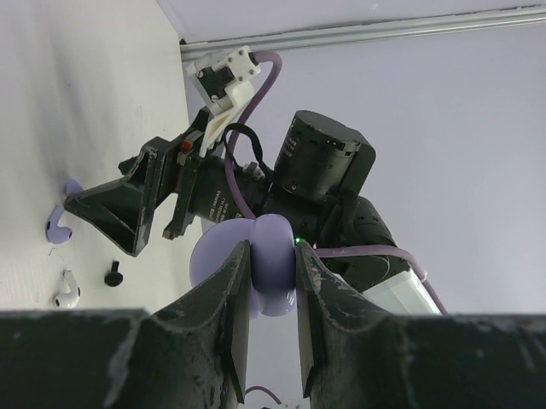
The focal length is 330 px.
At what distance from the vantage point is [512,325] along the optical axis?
34mm

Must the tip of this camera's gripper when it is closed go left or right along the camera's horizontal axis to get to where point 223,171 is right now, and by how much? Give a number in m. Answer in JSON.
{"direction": "left", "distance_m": 0.043}

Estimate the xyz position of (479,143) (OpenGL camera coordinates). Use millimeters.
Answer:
(494, 148, -808)

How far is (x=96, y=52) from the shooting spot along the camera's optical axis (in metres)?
0.366

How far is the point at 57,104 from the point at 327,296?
308 millimetres

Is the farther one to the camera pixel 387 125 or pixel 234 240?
pixel 387 125

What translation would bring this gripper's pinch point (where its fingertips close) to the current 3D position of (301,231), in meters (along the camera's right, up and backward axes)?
(0.022, -0.004, -0.129)

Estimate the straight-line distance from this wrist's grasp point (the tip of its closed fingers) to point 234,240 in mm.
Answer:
22

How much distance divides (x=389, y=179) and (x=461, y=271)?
0.974 ft

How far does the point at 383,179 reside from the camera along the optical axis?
817mm

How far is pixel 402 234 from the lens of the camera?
824 millimetres

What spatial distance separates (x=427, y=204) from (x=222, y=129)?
700 mm

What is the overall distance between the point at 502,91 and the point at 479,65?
0.084m

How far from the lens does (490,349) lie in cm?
3.2

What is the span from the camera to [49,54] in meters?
0.282

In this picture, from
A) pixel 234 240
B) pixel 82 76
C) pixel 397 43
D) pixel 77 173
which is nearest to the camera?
pixel 234 240

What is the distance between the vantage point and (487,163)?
811mm

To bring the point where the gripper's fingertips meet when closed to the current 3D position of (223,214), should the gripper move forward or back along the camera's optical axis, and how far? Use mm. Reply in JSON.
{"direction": "forward", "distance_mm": 132}

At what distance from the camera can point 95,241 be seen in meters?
0.325

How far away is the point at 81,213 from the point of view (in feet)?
0.908

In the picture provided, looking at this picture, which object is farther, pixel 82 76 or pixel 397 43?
pixel 397 43

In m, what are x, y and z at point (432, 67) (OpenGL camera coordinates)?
(0.372, 0.330, -0.798)

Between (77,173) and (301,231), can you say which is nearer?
(301,231)

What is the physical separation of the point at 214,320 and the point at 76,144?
30.8 centimetres

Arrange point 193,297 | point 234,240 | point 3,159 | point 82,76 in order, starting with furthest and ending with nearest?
1. point 82,76
2. point 3,159
3. point 234,240
4. point 193,297

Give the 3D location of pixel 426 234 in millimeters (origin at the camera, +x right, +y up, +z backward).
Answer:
(367, -77, -823)

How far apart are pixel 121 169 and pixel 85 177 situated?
3.5 centimetres
